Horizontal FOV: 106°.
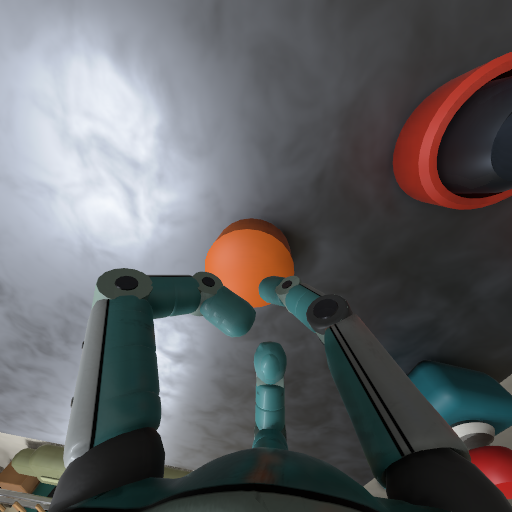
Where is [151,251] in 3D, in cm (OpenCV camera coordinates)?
(-12.9, -0.6, 23.3)

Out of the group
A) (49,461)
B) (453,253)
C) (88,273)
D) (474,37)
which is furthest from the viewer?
(49,461)

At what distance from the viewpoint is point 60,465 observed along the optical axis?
7.724 feet

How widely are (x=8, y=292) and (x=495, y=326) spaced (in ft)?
2.219

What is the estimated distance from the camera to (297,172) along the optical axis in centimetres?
18.5

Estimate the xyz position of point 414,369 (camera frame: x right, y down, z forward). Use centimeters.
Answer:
(23.0, 16.5, 27.5)

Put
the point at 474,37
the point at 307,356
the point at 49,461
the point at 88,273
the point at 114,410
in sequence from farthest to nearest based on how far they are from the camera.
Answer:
the point at 49,461 → the point at 307,356 → the point at 88,273 → the point at 474,37 → the point at 114,410

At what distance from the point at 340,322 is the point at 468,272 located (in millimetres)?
259

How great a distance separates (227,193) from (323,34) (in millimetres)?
141

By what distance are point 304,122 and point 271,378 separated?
7.79 inches

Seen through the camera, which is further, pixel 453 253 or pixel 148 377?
pixel 453 253

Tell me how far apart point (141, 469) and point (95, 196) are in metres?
0.254

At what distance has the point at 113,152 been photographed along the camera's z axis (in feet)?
0.619

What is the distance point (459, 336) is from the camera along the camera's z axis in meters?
0.257

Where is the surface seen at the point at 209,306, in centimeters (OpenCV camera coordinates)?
(-2.2, 2.3, 8.8)

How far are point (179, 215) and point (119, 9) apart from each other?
0.523 feet

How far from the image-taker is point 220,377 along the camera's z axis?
0.330 meters

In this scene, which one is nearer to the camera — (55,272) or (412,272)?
(412,272)

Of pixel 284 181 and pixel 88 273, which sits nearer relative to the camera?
pixel 284 181

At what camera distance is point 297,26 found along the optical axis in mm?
143

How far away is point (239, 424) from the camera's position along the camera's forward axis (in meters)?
0.393

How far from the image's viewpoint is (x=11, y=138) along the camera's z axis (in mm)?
189

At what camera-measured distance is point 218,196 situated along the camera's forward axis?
0.655 ft
